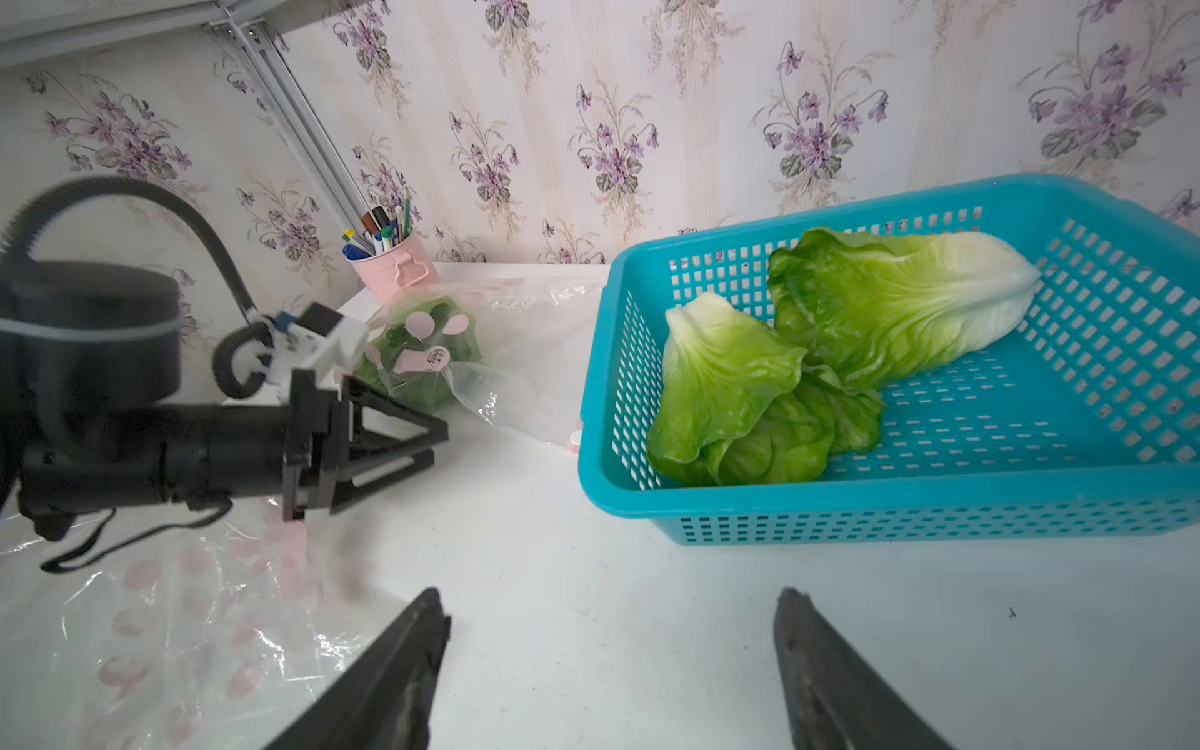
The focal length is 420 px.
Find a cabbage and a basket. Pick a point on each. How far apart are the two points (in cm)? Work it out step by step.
Cabbage: pixel (889, 305), depth ≈ 29.9 cm
Basket: pixel (1044, 439), depth ≈ 28.1 cm
Gap in the image plane ≈ 12.6 cm
Depth gap = 29.9 - 28.1 = 1.8 cm
Distance = √(gap in the image plane² + depth gap²) = √(12.6² + 1.8²) = 12.7 cm
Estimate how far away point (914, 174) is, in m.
0.445
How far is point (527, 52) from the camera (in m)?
0.515
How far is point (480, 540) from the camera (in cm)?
33.6
